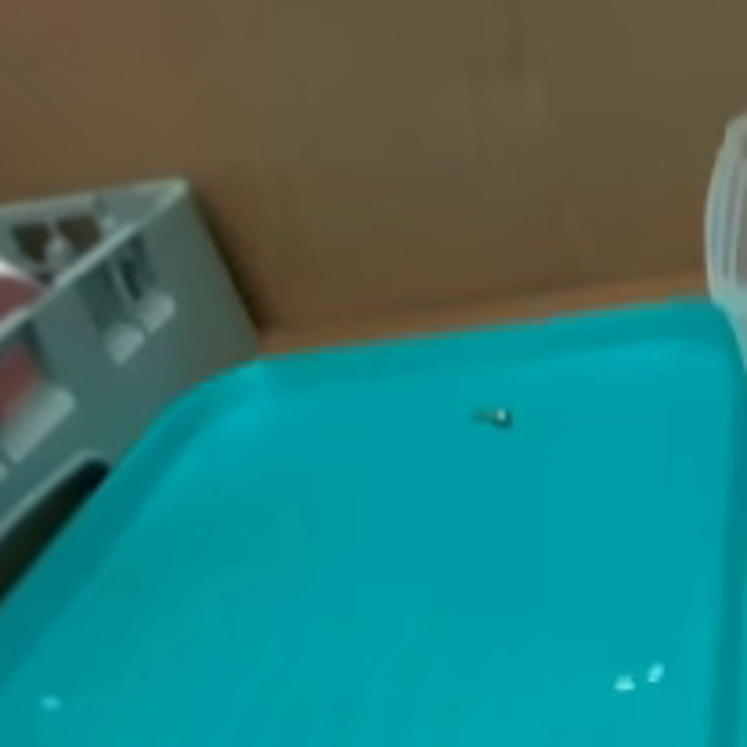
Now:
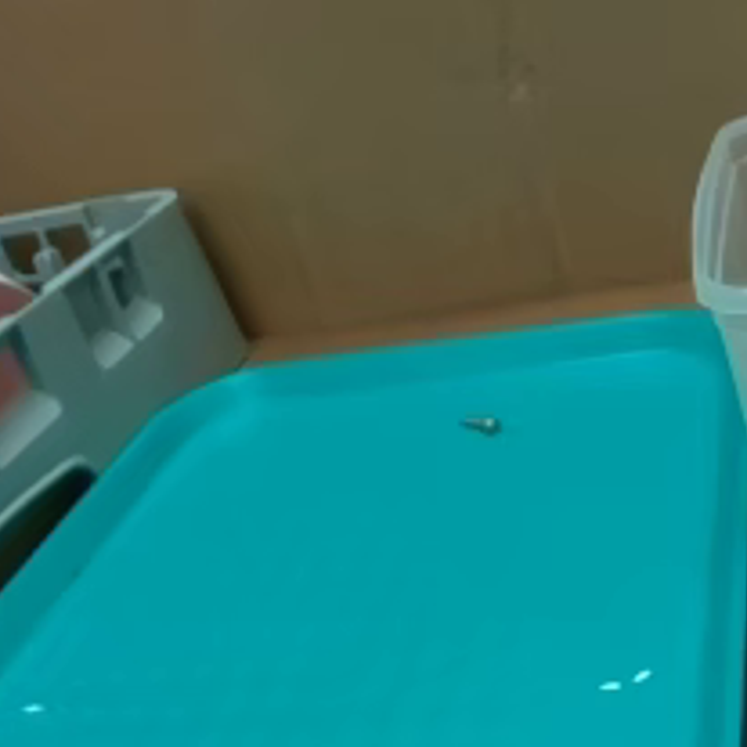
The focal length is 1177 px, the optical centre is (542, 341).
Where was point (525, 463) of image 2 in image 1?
[536, 457]
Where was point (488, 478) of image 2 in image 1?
[500, 472]
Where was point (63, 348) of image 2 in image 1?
[75, 341]
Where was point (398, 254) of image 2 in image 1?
[409, 244]
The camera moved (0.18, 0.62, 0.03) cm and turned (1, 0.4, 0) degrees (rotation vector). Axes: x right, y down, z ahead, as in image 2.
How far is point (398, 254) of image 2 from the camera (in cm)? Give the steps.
In image 1: (409, 244)
Lens distortion: small
Without the rotation = (409, 244) rotated by (-1, -0.4, 0) degrees = (401, 265)
Parallax in y = 265 - 254 = 11 px
Pixels from centre = 265 - 341 = -76 px
Depth = (focal length · move down - pixels from centre · move ahead) / parallax = (1177 · 0.62 - (-76) · 0.03) / 11 = (729.74 - (-2.28)) / 11 = 732.02 / 11 = 66.5 cm
